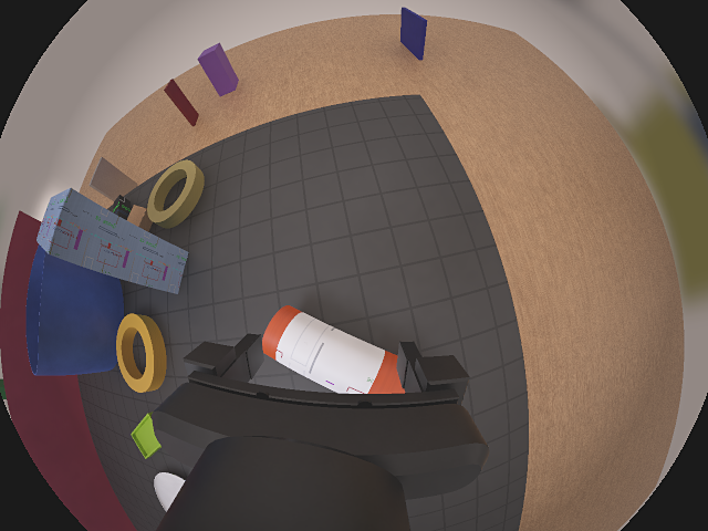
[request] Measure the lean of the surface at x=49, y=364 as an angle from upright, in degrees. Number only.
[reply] 1
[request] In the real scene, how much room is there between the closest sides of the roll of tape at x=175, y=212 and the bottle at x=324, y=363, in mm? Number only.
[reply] 223
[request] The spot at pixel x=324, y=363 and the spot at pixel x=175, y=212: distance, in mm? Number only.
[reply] 287
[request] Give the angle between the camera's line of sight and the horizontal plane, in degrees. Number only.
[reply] 75
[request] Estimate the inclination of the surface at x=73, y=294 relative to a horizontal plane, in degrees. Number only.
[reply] 88
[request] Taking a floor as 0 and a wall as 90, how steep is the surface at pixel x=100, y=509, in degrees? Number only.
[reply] 90
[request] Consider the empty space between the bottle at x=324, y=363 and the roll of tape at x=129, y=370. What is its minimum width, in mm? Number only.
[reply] 178
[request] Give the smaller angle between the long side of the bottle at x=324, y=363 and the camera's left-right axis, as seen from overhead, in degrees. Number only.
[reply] 25
